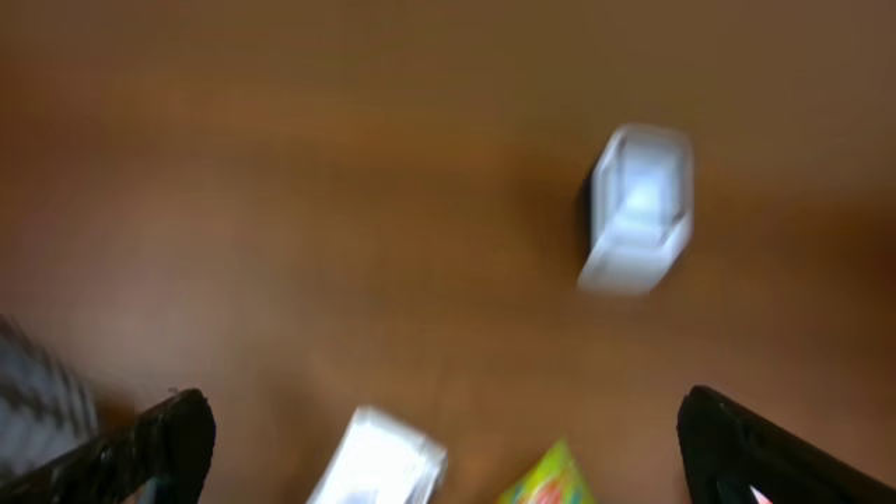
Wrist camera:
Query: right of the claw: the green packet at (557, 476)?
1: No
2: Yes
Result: 2
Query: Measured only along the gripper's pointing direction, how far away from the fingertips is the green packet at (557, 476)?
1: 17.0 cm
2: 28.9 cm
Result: 1
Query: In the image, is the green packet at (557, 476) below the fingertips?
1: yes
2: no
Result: 1
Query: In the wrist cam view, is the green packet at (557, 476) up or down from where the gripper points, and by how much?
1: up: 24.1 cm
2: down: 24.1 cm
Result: 2
